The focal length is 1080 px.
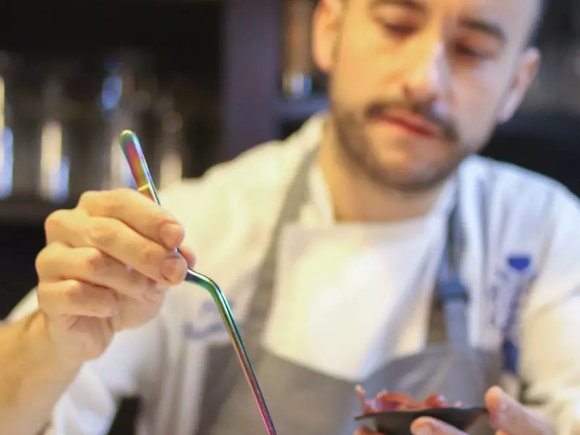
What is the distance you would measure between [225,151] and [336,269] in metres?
0.48

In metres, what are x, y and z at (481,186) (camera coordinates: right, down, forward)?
(0.27, -0.04, 1.52)

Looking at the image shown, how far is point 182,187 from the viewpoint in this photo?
1.46m

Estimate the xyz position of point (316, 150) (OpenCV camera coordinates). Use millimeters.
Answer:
(37, -92, 1491)

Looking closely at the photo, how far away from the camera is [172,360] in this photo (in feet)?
4.40

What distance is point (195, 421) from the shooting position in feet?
4.47

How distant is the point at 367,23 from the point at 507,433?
1.88ft

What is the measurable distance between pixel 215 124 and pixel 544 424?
1.16 metres

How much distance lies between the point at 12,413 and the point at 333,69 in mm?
613

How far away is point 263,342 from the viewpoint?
4.39 ft

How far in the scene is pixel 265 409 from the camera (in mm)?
869

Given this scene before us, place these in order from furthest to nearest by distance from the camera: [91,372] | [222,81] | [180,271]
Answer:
1. [222,81]
2. [91,372]
3. [180,271]

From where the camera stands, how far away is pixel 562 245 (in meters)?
1.43

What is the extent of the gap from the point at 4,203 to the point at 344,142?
0.65 meters

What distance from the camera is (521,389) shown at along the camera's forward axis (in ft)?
4.58

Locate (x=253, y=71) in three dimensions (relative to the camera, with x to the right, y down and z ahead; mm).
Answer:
(-61, -244, 1807)

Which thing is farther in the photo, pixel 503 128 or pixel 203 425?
pixel 503 128

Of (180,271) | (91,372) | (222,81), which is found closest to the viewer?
(180,271)

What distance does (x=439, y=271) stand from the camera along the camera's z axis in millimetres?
1389

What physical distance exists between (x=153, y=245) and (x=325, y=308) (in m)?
0.57

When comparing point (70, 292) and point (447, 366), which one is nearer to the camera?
point (70, 292)

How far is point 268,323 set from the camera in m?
1.35
